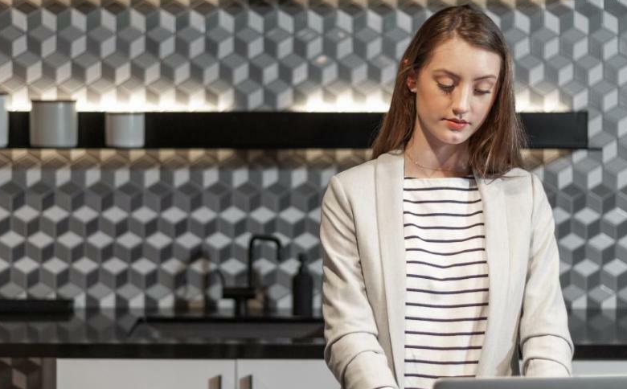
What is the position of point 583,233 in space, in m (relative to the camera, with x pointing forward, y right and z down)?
(3.87, 0.94, 0.14)

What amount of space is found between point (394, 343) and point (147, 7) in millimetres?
2165

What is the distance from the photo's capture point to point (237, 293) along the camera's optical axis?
377 cm

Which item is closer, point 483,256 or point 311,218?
point 483,256

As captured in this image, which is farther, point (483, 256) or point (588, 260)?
point (588, 260)

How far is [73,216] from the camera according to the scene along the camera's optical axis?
3854 millimetres

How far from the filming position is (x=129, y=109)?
3.83 meters

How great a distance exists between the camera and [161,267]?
3870 mm

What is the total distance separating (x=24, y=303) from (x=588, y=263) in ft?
6.37

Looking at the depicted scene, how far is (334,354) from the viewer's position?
6.49ft

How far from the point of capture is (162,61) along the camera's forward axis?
3823mm

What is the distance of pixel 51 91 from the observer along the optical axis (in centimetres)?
383

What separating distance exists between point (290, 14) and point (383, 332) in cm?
203

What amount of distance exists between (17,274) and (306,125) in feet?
3.74

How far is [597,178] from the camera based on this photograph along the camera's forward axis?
12.6 ft

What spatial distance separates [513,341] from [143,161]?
82.6 inches

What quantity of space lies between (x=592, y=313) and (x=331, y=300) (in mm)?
2008

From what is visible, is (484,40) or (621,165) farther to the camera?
(621,165)

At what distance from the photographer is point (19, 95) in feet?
12.6

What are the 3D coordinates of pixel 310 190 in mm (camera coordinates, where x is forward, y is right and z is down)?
(3867, -10, -15)

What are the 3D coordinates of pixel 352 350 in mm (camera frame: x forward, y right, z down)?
(1936, 68, 274)
